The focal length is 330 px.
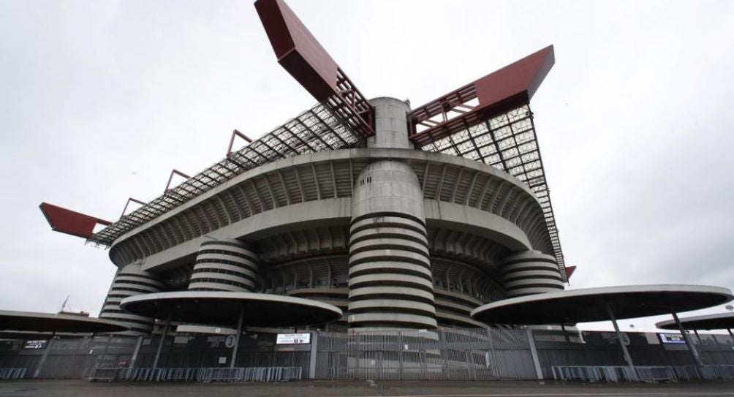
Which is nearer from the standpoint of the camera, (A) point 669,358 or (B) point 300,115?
(A) point 669,358

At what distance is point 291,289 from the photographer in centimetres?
3844

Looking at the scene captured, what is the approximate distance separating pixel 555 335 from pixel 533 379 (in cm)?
288

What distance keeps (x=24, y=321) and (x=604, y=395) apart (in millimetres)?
36248

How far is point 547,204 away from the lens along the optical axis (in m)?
49.0

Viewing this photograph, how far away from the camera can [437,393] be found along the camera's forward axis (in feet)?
36.9

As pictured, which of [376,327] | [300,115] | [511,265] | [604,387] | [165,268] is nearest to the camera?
[604,387]

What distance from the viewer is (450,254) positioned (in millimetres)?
35031

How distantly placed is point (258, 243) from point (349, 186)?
14.6 metres

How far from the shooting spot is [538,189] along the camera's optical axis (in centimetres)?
4447

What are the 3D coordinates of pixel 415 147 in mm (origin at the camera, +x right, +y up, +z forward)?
(5119, 5389, 34250)

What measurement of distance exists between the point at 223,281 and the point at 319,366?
20186mm

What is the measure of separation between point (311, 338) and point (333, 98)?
19020 mm

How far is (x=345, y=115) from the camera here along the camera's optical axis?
3078 cm

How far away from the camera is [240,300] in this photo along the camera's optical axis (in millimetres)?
17406

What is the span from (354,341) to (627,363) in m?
14.3

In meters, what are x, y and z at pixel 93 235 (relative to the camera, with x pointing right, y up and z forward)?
(-48.35, -6.45, 57.44)

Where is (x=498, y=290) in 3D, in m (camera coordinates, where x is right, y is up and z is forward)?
(19.03, -13.28, 46.91)

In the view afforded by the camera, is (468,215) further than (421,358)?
Yes

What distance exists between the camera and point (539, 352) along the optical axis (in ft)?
57.7

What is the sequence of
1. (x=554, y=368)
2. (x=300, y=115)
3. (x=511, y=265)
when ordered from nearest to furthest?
(x=554, y=368), (x=300, y=115), (x=511, y=265)

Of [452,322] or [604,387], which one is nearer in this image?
[604,387]

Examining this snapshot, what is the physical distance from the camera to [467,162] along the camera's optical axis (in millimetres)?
32312
